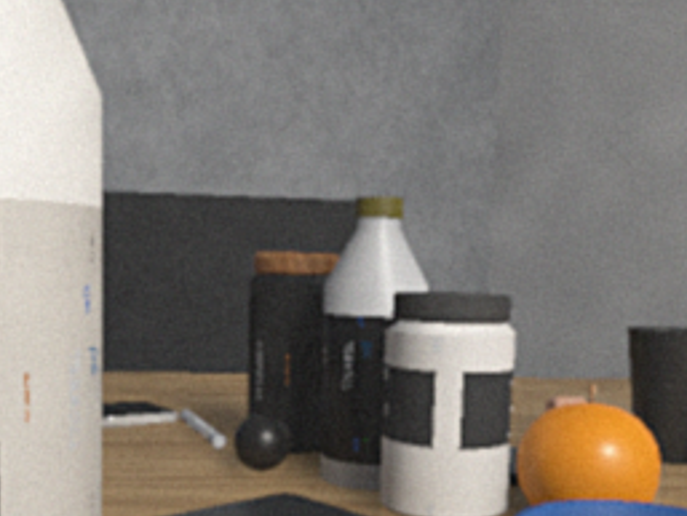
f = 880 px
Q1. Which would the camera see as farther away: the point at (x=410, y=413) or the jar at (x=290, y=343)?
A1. The jar at (x=290, y=343)

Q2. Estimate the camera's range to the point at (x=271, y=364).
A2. Approximately 24.0 inches

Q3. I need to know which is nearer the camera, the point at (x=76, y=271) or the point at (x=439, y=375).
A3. The point at (x=76, y=271)

